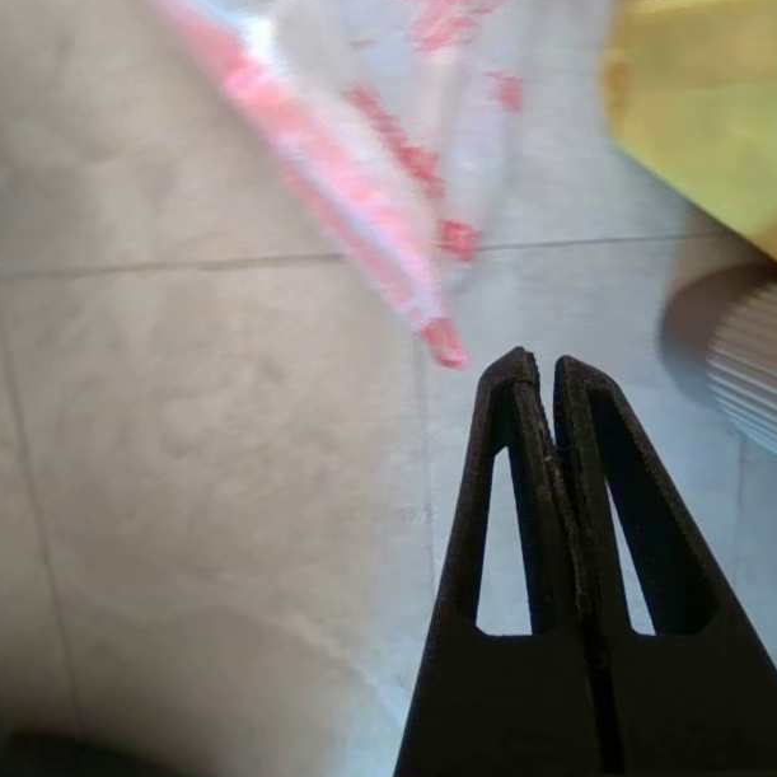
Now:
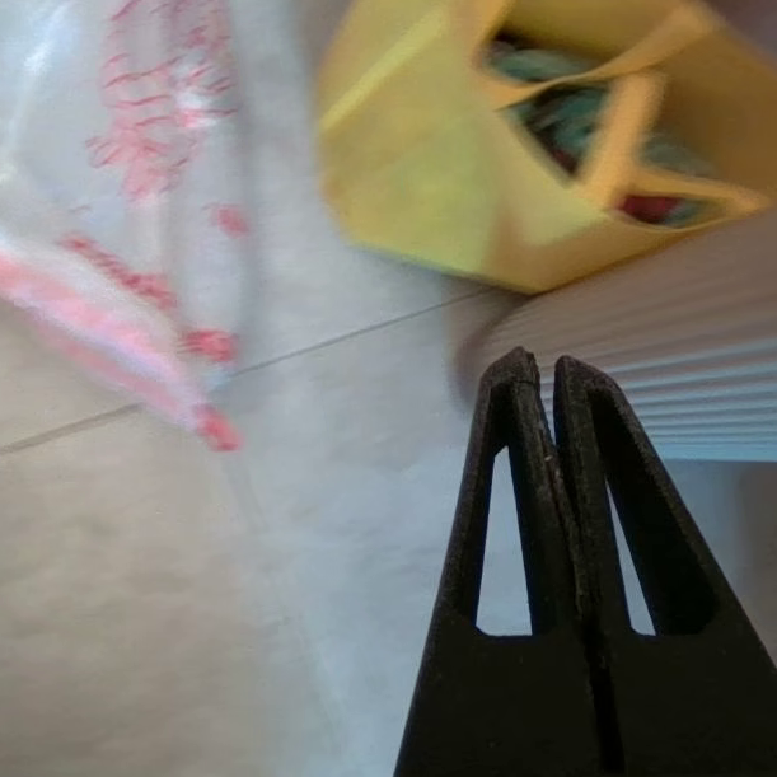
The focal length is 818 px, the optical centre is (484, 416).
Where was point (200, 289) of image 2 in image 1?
[463, 173]
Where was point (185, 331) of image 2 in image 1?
[442, 225]
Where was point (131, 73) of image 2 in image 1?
out of view
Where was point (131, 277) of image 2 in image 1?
[406, 151]
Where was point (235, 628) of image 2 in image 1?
[373, 502]
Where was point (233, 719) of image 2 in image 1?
[346, 583]
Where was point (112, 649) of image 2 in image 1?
[254, 489]
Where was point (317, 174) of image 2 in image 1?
[604, 53]
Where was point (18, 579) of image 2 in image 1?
[183, 398]
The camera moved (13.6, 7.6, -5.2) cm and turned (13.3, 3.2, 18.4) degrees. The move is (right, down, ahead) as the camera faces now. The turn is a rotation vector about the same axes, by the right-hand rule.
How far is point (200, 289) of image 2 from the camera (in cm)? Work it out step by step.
Match in image 1: (463, 173)
Lens distortion: small
Corrected for the turn = (463, 173) rotated by (-13.3, -3.2, -18.4) degrees = (376, 391)
Parallax in x = 376 - 200 = 176 px
Pixels from centre = 376 - 484 = -108 px
Depth = (focal length * move right - pixels from centre * move ahead) / parallax = (818 * 13.6 - (-108) * (-5.2)) / 176 = (11124.8 - 561.6) / 176 = 10563.2 / 176 = 60.0 cm
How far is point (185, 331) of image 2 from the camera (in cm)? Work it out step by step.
Match in image 1: (442, 225)
Lens distortion: small
Corrected for the turn = (442, 225) rotated by (-13.3, -3.2, -18.4) degrees = (371, 444)
Parallax in x = 371 - 185 = 186 px
Pixels from centre = 371 - 484 = -113 px
Depth = (focal length * move right - pixels from centre * move ahead) / parallax = (818 * 13.6 - (-113) * (-5.2)) / 186 = (11124.8 - 587.6) / 186 = 10537.2 / 186 = 56.7 cm
